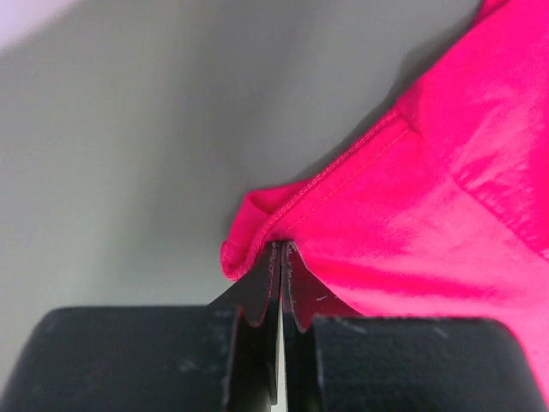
estimated depth of pixel (0, 233) (centimetres)	13.5
estimated depth of pixel (363, 30) (centimetres)	12.0
estimated depth of pixel (246, 219) (centimetres)	14.1
estimated depth of pixel (298, 394) (centimetres)	6.0
estimated depth of pixel (168, 98) (centimetres)	12.2
